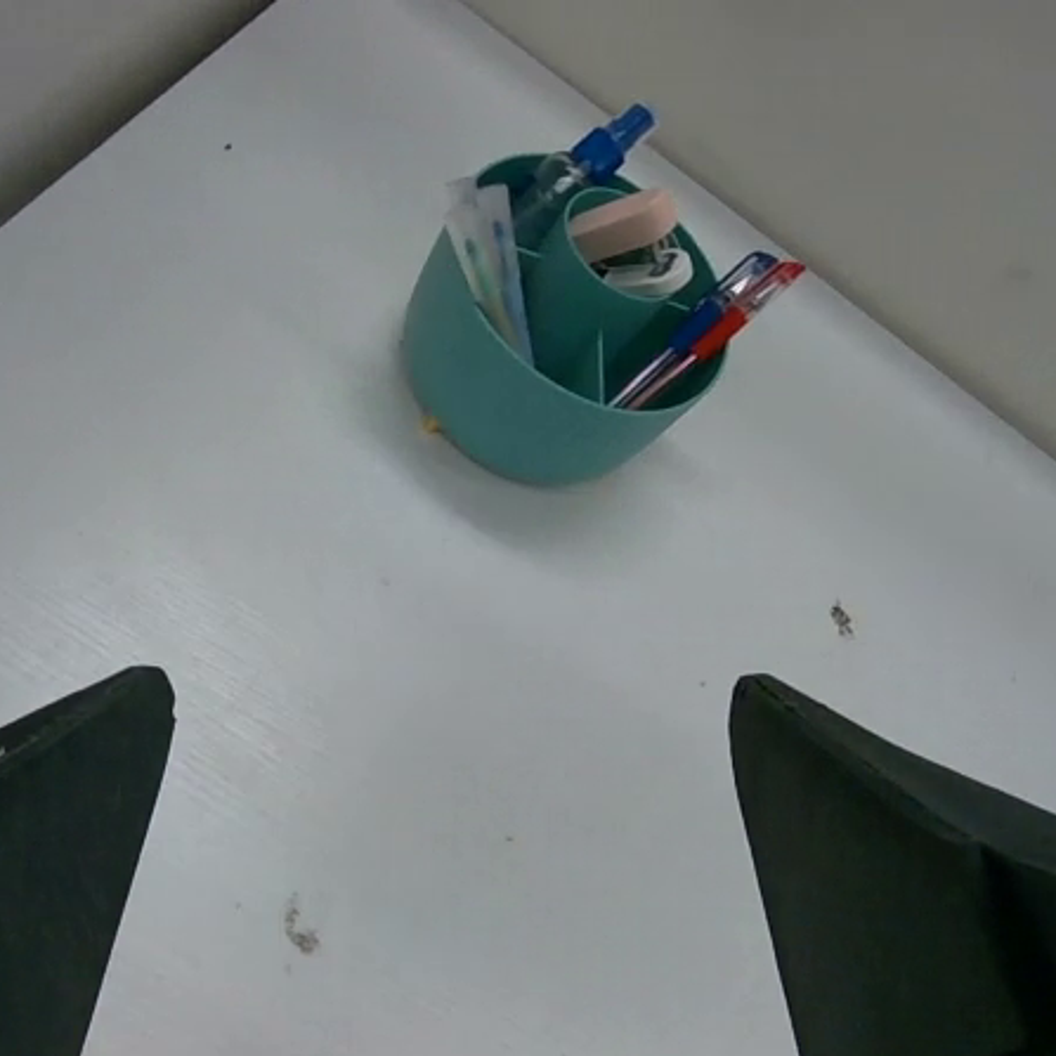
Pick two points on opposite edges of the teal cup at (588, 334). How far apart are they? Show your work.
Physical size ≈ 14.0 cm
Endpoints: (413, 386), (694, 303)
Size in the image = √((694 − 413)² + (386 − 303)²) = 293 px
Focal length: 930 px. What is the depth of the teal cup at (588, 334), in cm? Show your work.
Distance = focal length × physical size ÷ size in the image = 930 × 14.0 ÷ 293 = 44.4 cm
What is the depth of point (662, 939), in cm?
41.3
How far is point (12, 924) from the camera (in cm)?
10.0
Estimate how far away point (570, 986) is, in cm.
38.9
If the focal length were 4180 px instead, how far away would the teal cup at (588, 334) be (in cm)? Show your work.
Distance = focal length × physical size ÷ size in the image = 4180 × 14.0 ÷ 293 = 199.7 cm
